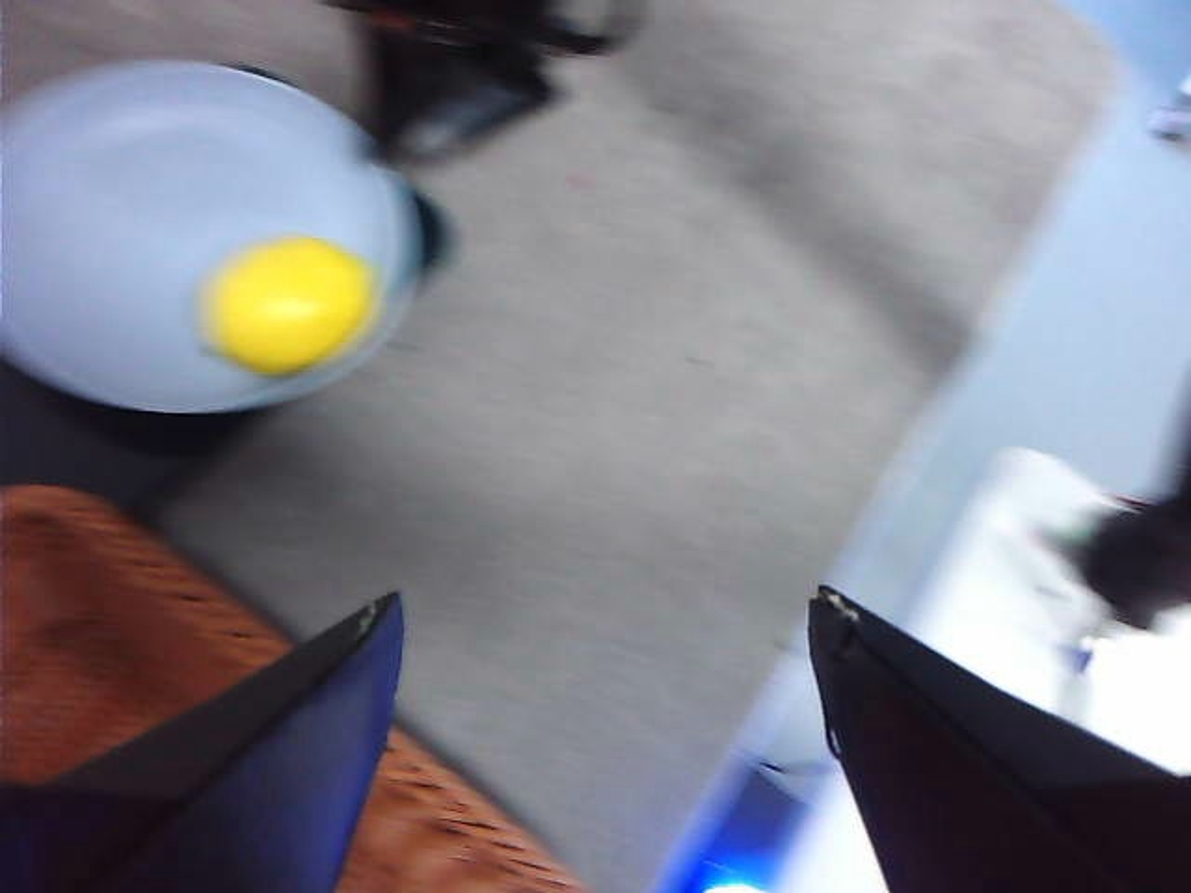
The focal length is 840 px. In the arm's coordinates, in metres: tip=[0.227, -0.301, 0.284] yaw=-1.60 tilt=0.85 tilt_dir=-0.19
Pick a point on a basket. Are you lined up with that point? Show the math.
Basket: pixel (93, 613)
Going straight down, the gripper lands at: (498, 789)
Gap right in the picture ≈ -0.171 m
Gap up in the picture ≈ 0.064 m
Picture right, in the arm's axes = (cos(yaw), sin(yaw)) = (cos(-1.60), sin(-1.60)) = (-0.029, -1.000)
Picture up, in the arm's axes = (-sin(yaw), cos(yaw)) = (1.000, -0.029)
Move = gap right × picture right + gap up × picture up = -0.171 × (-0.029, -1.000) + 0.064 × (1.000, -0.029) = (0.069, 0.169) m
New position = tip + move = (0.227, -0.301) + (0.069, 0.169) = (0.296, -0.132) m
Distance to move = √(0.069² + 0.169²) = 0.183 m
Lined up (within 0.02 m)? 0.183 ≥ 0.02, so no
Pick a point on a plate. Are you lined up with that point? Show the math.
Plate: pixel (112, 203)
Going straight down, the gripper lands at: (498, 789)
Gap right in the picture ≈ -0.217 m
Gap up in the picture ≈ 0.281 m
Picture right, in the arm's axes = (cos(yaw), sin(yaw)) = (cos(-1.60), sin(-1.60)) = (-0.029, -1.000)
Picture up, in the arm's axes = (-sin(yaw), cos(yaw)) = (1.000, -0.029)
Move = gap right × picture right + gap up × picture up = -0.217 × (-0.029, -1.000) + 0.281 × (1.000, -0.029) = (0.287, 0.209) m
New position = tip + move = (0.227, -0.301) + (0.287, 0.209) = (0.514, -0.092) m
Distance to move = √(0.287² + 0.209²) = 0.355 m
Lined up (within 0.02 m)? 0.355 ≥ 0.02, so no
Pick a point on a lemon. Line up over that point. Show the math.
Lemon: pixel (283, 307)
Going straight down, the gripper lands at: (498, 789)
Gap right in the picture ≈ -0.112 m
Gap up in the picture ≈ 0.197 m
Picture right, in the arm's axes = (cos(yaw), sin(yaw)) = (cos(-1.60), sin(-1.60)) = (-0.029, -1.000)
Picture up, in the arm's axes = (-sin(yaw), cos(yaw)) = (1.000, -0.029)
Move = gap right × picture right + gap up × picture up = -0.112 × (-0.029, -1.000) + 0.197 × (1.000, -0.029) = (0.200, 0.106) m
New position = tip + move = (0.227, -0.301) + (0.200, 0.106) = (0.427, -0.195) m
Distance to move = √(0.200² + 0.106²) = 0.226 m
Lined up to begin with (within 0.02 m)? 0.226 ≥ 0.02, so no
